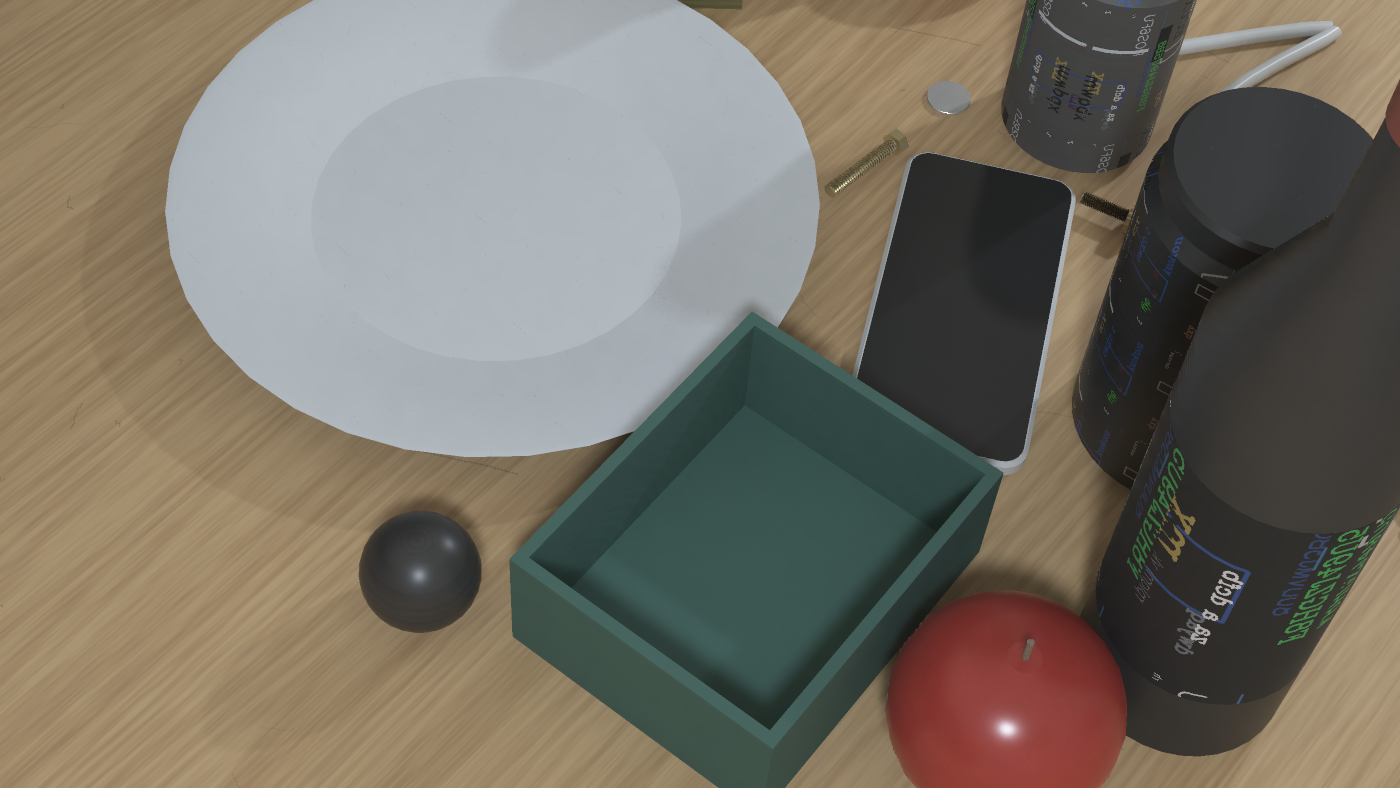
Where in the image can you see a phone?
(968, 301)

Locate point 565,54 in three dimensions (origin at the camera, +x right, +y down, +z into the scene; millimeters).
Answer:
(-57, -145, 912)

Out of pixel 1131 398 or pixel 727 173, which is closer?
pixel 1131 398

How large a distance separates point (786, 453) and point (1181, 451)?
203mm

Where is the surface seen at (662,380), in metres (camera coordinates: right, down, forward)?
(-0.014, -0.005, 0.808)

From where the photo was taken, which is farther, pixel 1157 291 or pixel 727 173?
pixel 727 173

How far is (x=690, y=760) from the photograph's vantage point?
0.730 meters

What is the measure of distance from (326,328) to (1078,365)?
294 mm

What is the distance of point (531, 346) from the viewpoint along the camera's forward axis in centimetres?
82.8

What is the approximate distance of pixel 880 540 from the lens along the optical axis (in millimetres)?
787

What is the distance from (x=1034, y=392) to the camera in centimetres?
82.3

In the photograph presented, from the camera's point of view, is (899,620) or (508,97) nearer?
(899,620)

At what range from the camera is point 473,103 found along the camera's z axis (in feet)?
2.948

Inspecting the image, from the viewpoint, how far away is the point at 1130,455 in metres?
0.788

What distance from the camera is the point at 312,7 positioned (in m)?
0.904

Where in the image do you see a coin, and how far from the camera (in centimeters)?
(948, 98), 91.7 centimeters

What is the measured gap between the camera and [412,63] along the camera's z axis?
2.969ft

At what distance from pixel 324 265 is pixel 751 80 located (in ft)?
0.639

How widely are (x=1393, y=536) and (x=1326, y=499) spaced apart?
21.3 cm
